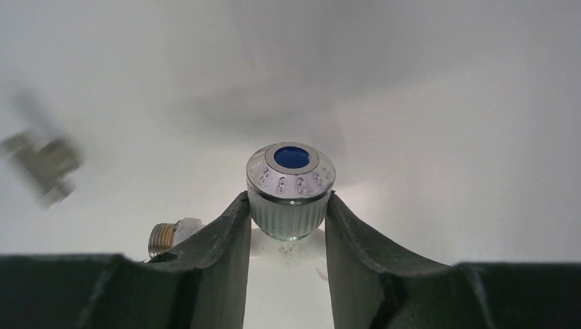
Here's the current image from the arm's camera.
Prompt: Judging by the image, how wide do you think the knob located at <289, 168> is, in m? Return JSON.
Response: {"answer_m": 0.034}

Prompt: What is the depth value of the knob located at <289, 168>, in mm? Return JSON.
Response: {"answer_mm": 122}

